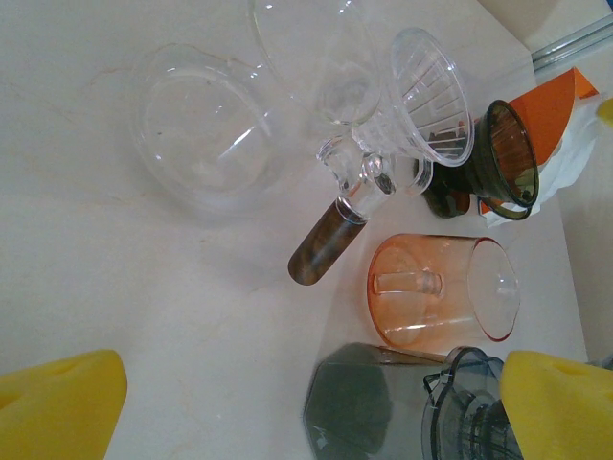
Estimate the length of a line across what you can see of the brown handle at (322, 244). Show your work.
Physical size ≈ 1.9 cm
Edges: (309, 233), (337, 256)
Size in pixels = sqrt((337 - 309)^2 + (256 - 233)^2) = 36 px
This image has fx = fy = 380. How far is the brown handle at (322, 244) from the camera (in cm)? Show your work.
Depth = focal length * physical size / size in pixels = 380 * 1.9 / 36 = 20.1 cm
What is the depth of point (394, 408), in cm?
20.0
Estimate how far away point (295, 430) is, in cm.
24.1
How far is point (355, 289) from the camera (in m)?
0.30
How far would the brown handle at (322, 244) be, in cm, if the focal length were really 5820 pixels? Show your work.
Depth = focal length * physical size / size in pixels = 5820 * 1.9 / 36 = 307.2 cm
